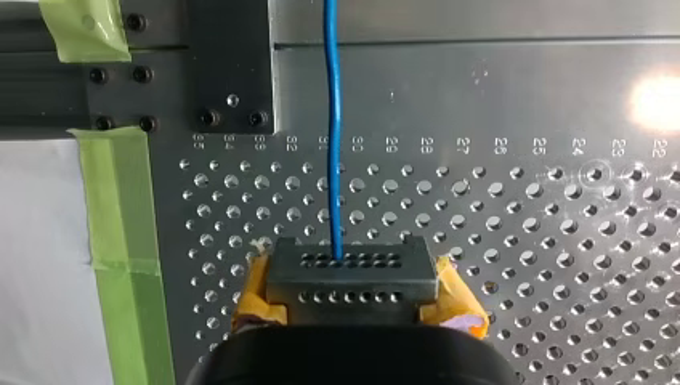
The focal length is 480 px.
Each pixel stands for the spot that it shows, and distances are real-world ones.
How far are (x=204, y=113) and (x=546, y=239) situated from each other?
0.212 meters

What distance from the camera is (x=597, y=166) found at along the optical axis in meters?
0.261

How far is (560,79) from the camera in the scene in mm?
253

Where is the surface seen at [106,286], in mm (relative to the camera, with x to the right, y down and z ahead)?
(-165, 56, 339)

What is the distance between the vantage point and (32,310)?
1.174 ft

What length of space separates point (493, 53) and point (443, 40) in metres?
0.027

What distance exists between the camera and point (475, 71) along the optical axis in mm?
260

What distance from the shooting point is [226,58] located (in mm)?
278

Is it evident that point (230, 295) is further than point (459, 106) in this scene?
Yes

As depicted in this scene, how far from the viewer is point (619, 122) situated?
253 millimetres

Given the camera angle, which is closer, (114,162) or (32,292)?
(114,162)

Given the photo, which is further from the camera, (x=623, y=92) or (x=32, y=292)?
(x=32, y=292)

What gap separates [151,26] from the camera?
28.5 cm

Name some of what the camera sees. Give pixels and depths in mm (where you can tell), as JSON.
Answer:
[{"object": "perforated table", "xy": [522, 223], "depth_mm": 276}, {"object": "blue cable", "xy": [332, 145]}]

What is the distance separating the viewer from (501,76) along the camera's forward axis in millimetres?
258

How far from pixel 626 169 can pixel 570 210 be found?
3.5 cm

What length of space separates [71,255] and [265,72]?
0.632ft

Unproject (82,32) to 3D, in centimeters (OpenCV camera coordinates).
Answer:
(-15.6, -10.4, 29.1)
